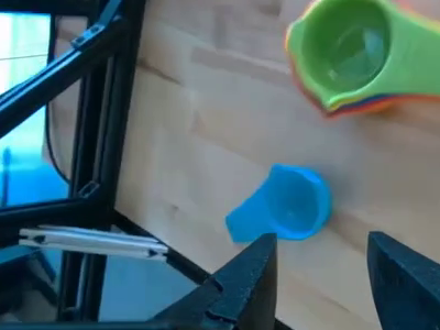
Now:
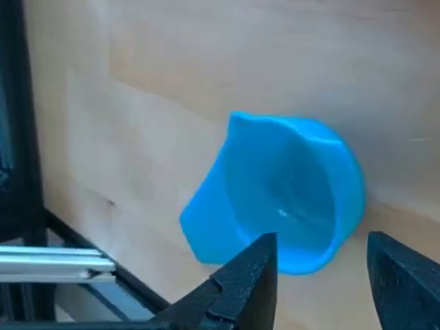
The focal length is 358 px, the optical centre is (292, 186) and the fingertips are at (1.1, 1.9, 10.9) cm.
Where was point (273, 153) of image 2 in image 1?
[290, 185]
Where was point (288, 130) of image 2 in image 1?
[302, 172]
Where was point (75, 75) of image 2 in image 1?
[163, 127]
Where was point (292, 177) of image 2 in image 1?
[299, 193]
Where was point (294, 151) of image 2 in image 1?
[301, 185]
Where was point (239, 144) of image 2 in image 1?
[275, 180]
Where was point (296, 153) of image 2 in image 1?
[302, 186]
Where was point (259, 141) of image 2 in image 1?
[286, 176]
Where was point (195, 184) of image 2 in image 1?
[238, 196]
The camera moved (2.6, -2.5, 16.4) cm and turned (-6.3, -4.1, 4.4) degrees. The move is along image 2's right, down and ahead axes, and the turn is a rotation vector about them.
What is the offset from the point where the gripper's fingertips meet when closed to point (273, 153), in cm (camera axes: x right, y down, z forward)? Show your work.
In image 1: (290, 185)
Lens distortion: small
Corrected for the turn = (290, 185) rotated by (6.3, 4.1, -4.4) degrees = (314, 145)
Disparity in x = 314 - 273 = 41 px
Pixels from centre = 314 - 292 = 22 px
Depth = (focal length · move right - pixels from centre · move ahead) / disparity = (358 · 2.6 - 22 · 16.4) / 41 = (930.8 - 360.8) / 41 = 570 / 41 = 13.9 cm
Right of the camera = (x - centre x) · depth / focal length = (273 - 292) · 13.9 / 358 = -0.7 cm
Down from the camera = (y - centre y) · depth / focal length = (153 - 186) · 13.9 / 358 = -1.3 cm
From the fingertips = (right, down, depth) - fingertips = (-0.7, -1.3, 13.9) - (1.1, 1.9, 10.9) = (-1.8, -3.2, 3.0) cm
Between the fingers? no
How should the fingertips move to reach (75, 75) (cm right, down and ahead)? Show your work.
In image 1: (163, 127)
Lens distortion: small
Corrected for the turn = (163, 127) rotated by (6.3, 4.1, -4.4) degrees = (183, 97)
Disparity in x = 183 - 75 = 108 px
Pixels from centre = 183 - 292 = -109 px
Depth = (focal length · move right - pixels from centre · move ahead) / disparity = (358 · 2.6 - (-109) · 16.4) / 108 = (930.8 - (-1787.6)) / 108 = 2718.4 / 108 = 25.2 cm
Right of the camera ≈ -15.5 cm
Down from the camera ≈ -7.9 cm
From the fingertips = (right, down, depth) - fingertips = (-15.5, -7.9, 25.2) - (1.1, 1.9, 10.9) = (-16.6, -9.8, 14.3) cm
Between the fingers? no
